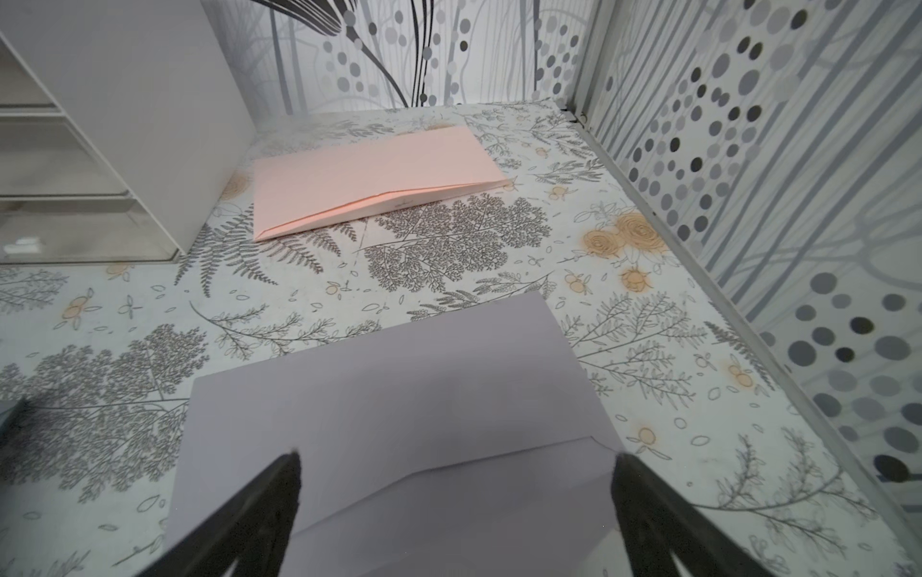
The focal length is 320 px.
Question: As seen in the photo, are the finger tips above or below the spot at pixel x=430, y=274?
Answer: Below

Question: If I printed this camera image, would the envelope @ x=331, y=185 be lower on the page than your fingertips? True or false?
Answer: False

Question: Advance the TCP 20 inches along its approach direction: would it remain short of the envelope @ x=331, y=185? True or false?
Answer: False

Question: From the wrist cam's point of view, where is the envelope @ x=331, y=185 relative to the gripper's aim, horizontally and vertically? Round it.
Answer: 5 inches left and 1 inch up

